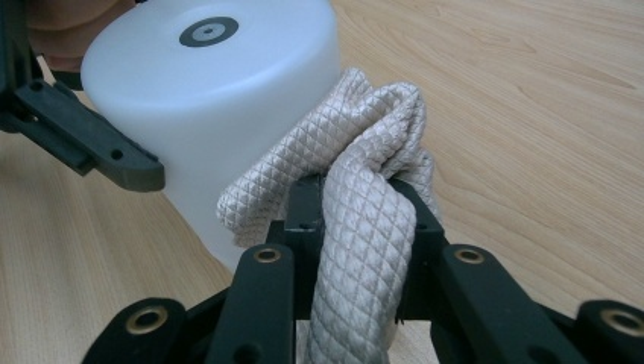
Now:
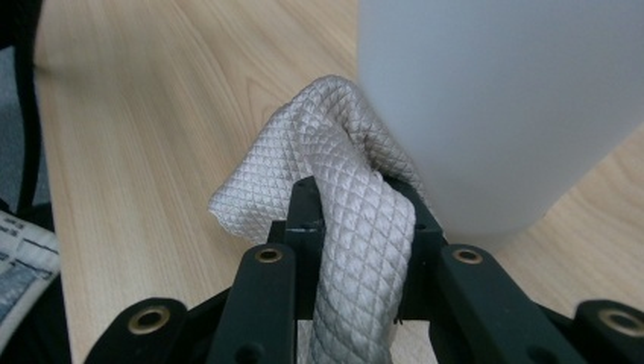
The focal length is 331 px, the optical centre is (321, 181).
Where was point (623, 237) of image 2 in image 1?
hidden
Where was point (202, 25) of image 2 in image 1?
hidden
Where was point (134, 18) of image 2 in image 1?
hidden
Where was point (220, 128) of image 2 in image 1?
hidden
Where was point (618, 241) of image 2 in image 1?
hidden
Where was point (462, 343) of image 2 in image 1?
on the gripper
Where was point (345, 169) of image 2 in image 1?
moved
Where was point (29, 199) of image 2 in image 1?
out of view
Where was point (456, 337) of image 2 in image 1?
on the gripper
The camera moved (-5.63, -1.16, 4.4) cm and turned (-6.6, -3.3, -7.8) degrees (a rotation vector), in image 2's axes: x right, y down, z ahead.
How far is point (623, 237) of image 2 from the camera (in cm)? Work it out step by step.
In image 1: hidden, so can't triangulate
Depth by eye ≈ 14.0 cm
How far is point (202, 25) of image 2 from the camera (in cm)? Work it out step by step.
In image 1: hidden, so can't triangulate
Depth by eye ≈ 25.3 cm
